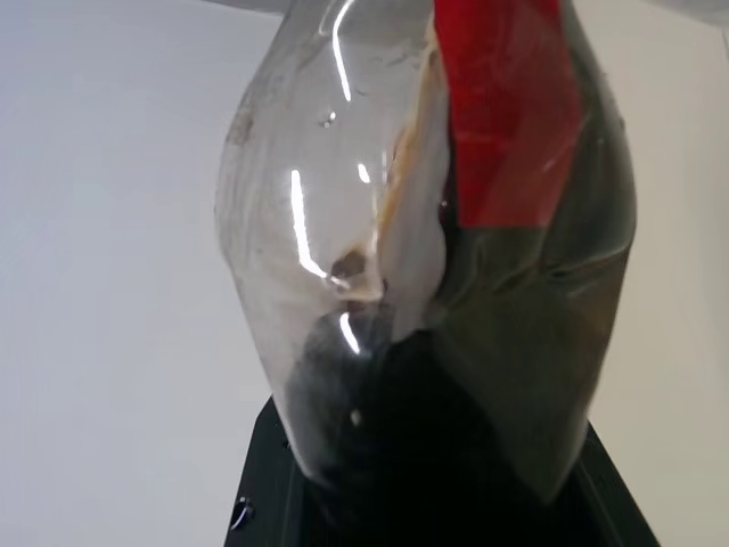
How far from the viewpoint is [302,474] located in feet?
0.206

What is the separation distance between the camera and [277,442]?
0.067 m
